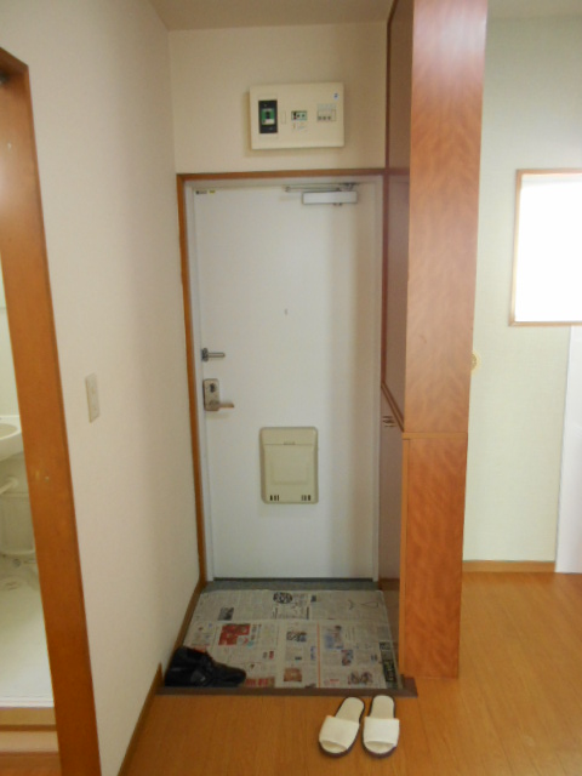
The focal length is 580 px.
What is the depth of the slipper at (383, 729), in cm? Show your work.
Edges: (381, 695), (381, 756)
True size across the view: about 20.3 cm
Size in pixels = 756 - 695 = 61 px
Distance = focal length * true size / size in pixels = 580 * 20.3 / 61 = 193.0 cm
